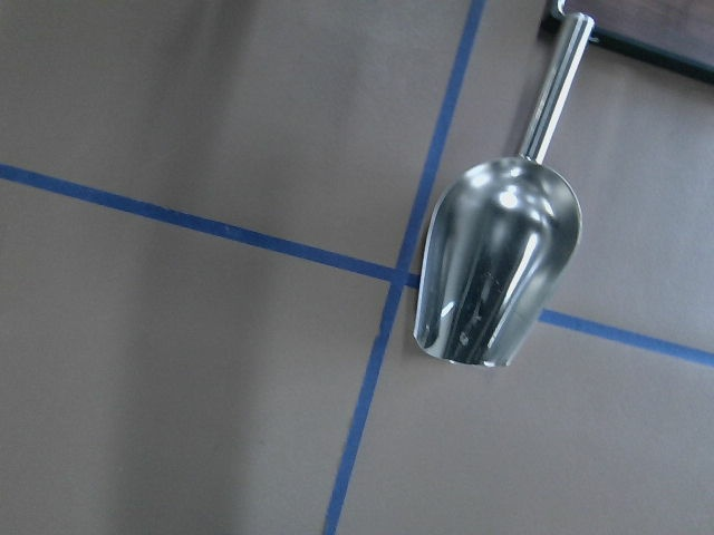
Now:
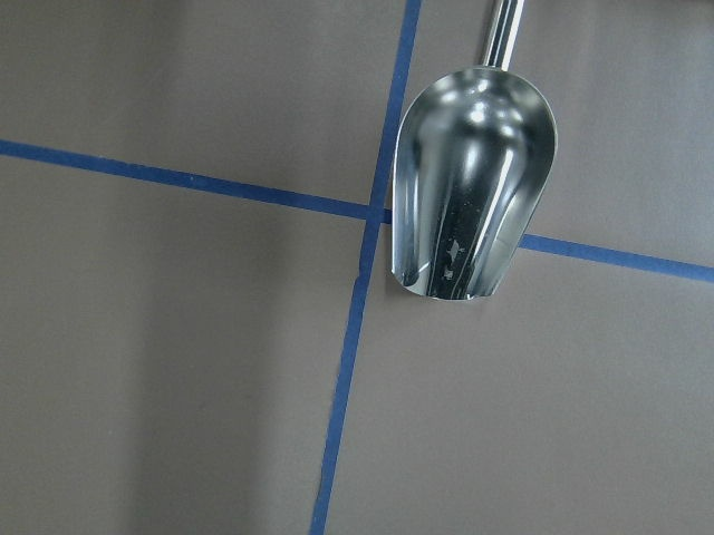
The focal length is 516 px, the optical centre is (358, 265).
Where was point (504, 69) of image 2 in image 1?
[539, 162]
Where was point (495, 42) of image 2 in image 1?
[533, 138]
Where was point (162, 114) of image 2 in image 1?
[204, 163]
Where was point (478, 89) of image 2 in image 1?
[511, 174]
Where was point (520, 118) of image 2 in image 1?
[548, 206]
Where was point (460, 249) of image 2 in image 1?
[478, 318]
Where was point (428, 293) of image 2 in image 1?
[445, 356]
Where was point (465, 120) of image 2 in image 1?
[497, 201]
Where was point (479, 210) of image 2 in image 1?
[500, 284]
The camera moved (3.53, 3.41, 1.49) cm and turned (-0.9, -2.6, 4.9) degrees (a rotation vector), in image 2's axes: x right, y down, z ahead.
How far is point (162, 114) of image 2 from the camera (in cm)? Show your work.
Match in image 1: (204, 163)
Lens distortion: small
Corrected for the turn = (204, 163) rotated by (0.9, 2.6, -4.9) degrees = (220, 168)
Shift in x = 220 − 162 = 58 px
Pixels from centre = 220 − 358 = -138 px
Depth = (focal length × move right − pixels from centre × move ahead) ÷ shift = (516 × 3.53 − (-138) × 1.49) ÷ 58 = (1821.48 − (-205.62)) ÷ 58 = 2027.1 ÷ 58 = 34.9 cm
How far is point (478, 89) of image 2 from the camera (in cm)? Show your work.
Match in image 1: (511, 174)
Lens distortion: small
Corrected for the turn = (511, 174) rotated by (0.9, 2.6, -4.9) degrees = (528, 150)
Shift in y = 150 − 89 = 61 px
Pixels from centre = 150 − 265 = -115 px
Depth = (focal length × move down − pixels from centre × move ahead) ÷ shift = (516 × 3.41 − (-115) × 1.49) ÷ 61 = (1759.56 − (-171.35)) ÷ 61 = 1930.91 ÷ 61 = 31.7 cm
